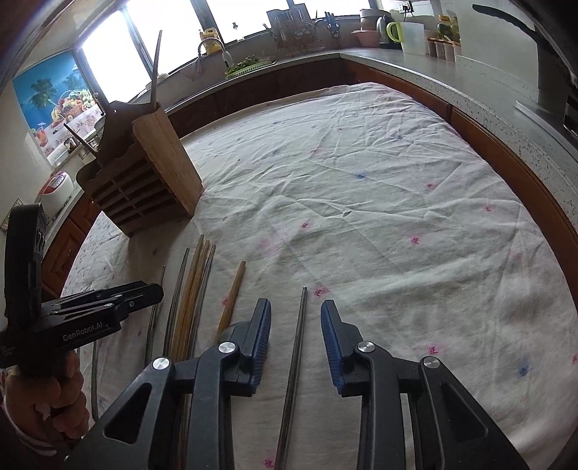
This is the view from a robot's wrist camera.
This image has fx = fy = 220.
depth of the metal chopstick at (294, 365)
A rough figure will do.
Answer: 0.13 m
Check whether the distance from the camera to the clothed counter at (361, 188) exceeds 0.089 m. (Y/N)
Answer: Y
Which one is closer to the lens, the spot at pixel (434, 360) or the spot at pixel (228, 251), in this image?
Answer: the spot at pixel (434, 360)
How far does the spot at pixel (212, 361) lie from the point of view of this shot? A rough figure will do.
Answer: 0.07 m
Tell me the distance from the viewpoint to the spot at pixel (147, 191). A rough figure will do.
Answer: 0.22 m
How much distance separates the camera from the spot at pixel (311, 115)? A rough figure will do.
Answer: 0.35 m
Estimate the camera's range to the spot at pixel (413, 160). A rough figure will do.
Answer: 0.21 m
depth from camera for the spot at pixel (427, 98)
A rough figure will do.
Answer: 0.31 m
